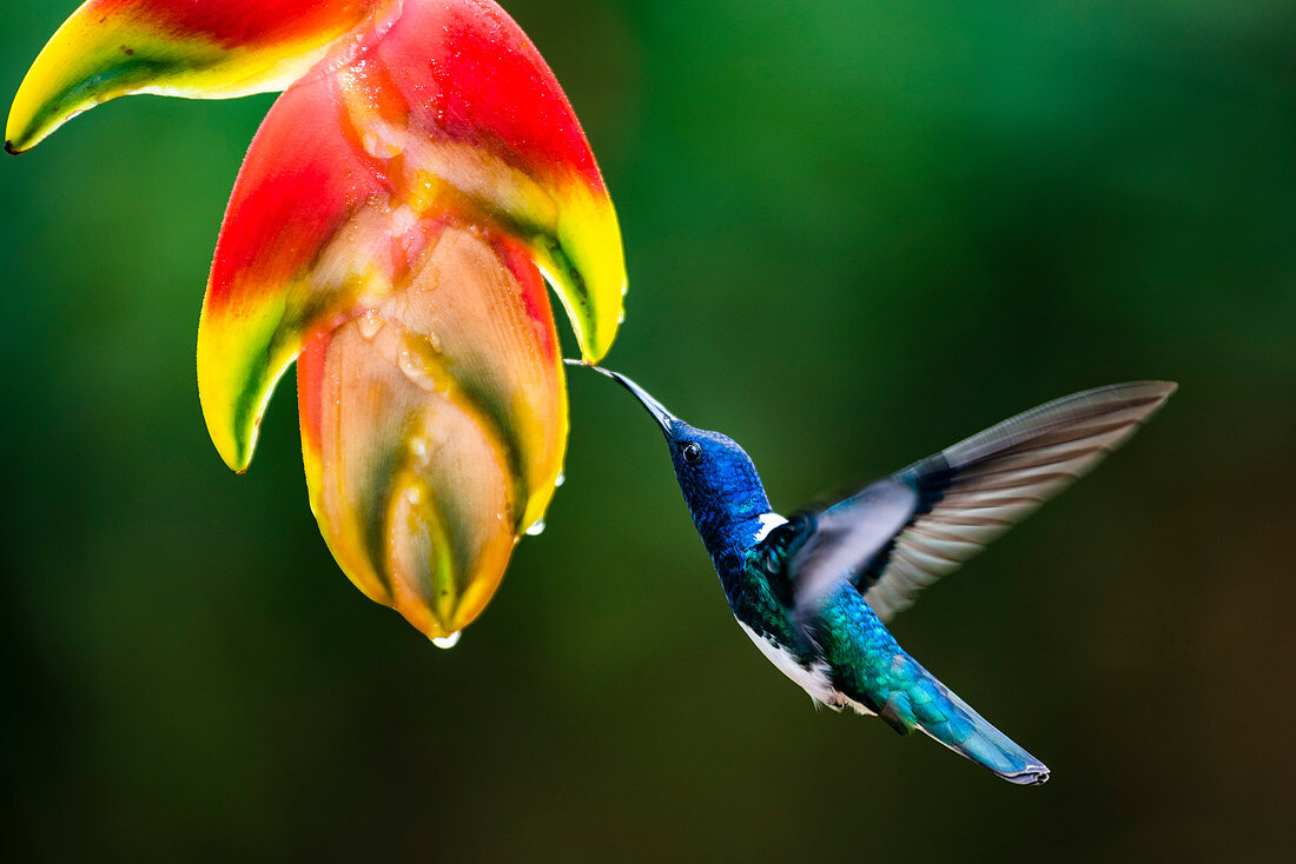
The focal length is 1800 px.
From where the picture was taken, the hovering hummingbird located at [888, 553] is about 35.4 cm away.
